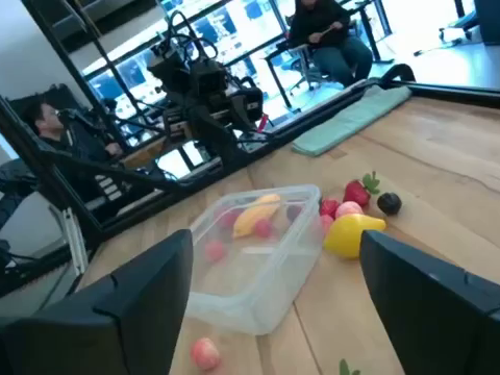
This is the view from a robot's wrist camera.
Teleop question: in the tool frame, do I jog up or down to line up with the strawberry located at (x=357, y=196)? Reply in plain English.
For pointing at the strawberry located at (x=357, y=196), the required vertical shift in the gripper frame is down.
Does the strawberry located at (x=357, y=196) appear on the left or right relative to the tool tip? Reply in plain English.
In the photo, the strawberry located at (x=357, y=196) is found to the right of the gripper.
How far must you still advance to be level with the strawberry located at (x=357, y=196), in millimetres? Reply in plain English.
The axial distance from the jaws to the strawberry located at (x=357, y=196) is 281 mm.
